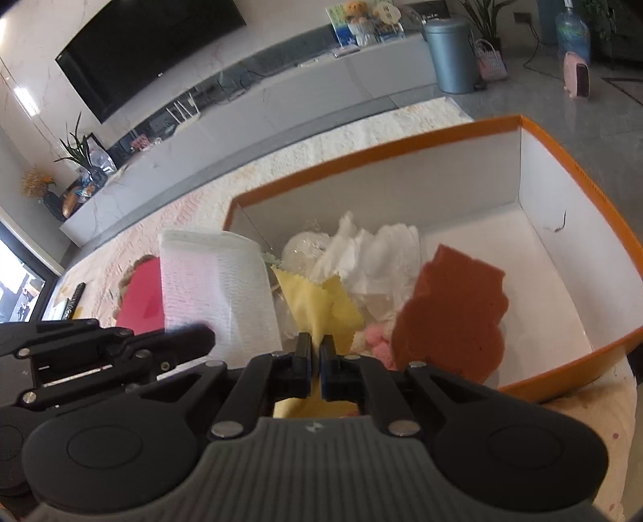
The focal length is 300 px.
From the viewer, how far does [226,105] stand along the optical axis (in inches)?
56.30

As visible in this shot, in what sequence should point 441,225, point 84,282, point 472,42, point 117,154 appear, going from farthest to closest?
point 117,154, point 472,42, point 84,282, point 441,225

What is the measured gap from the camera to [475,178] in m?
0.247

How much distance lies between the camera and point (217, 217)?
0.482 m

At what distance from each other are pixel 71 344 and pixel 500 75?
1877mm

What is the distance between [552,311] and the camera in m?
0.195

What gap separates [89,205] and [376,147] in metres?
2.421

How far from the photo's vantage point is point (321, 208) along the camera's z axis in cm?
27.5

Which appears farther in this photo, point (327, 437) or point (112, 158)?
point (112, 158)

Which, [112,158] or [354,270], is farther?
[112,158]

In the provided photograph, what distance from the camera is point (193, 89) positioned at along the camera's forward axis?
1511 mm

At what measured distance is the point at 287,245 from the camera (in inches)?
11.11

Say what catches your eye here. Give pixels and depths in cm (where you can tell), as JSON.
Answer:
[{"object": "box", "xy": [563, 161], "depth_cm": 15.4}, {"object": "brown sponge", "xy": [450, 309], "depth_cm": 18.7}, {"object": "yellow cloth", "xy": [318, 305]}, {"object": "remote", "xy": [74, 301], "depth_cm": 56.4}, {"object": "white mesh cloth", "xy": [217, 289]}]

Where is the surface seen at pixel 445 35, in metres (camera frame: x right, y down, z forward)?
(0.597, -1.096, 0.974)

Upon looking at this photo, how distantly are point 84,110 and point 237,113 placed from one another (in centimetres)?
122.6

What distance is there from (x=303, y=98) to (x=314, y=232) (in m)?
1.459

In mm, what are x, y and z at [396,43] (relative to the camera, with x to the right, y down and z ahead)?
(407, -1178, 1184)

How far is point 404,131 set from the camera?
1.411ft
